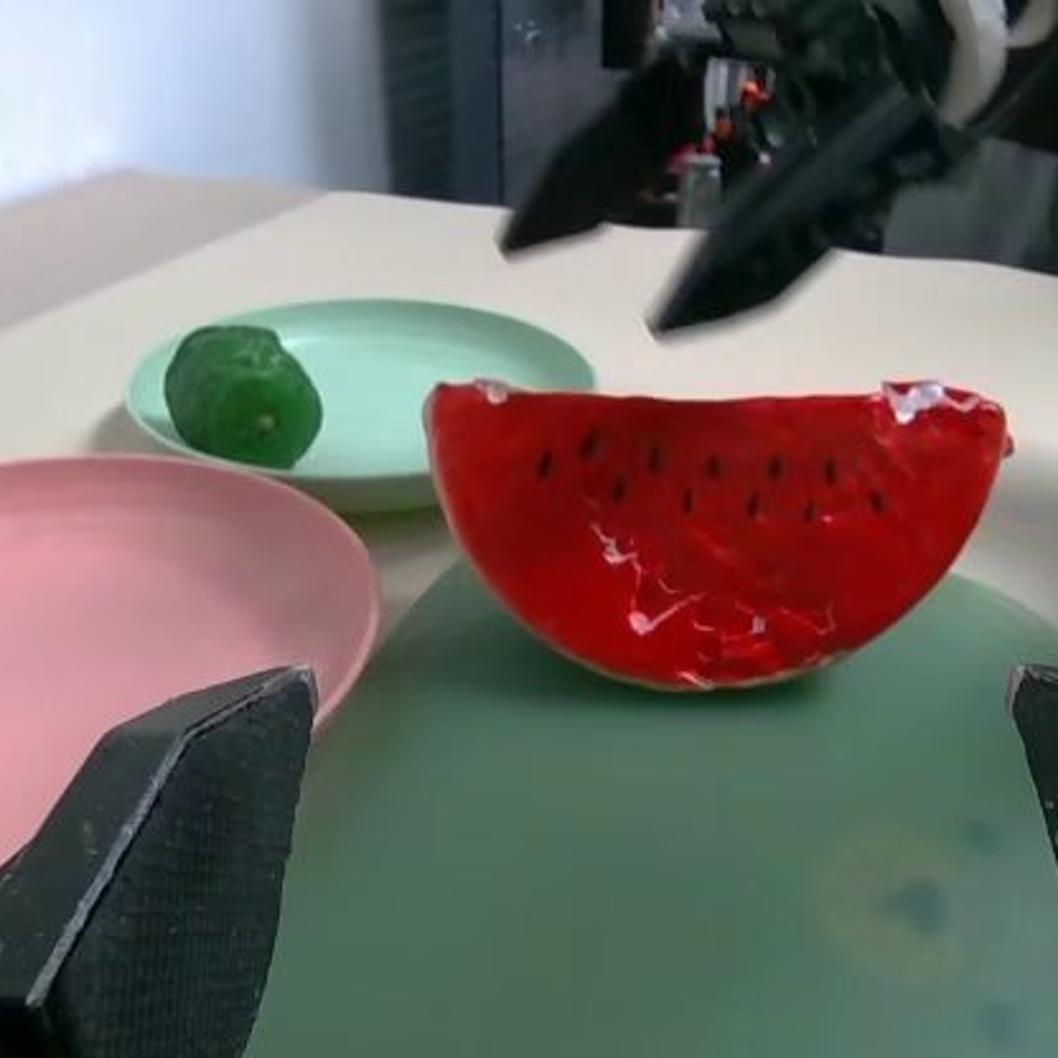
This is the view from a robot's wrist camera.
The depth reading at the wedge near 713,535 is 0.274 m.
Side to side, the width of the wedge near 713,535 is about 0.078 m.
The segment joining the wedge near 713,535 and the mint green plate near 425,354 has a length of 0.273 m.
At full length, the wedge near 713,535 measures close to 0.139 m.
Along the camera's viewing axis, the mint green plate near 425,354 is 0.499 m out.
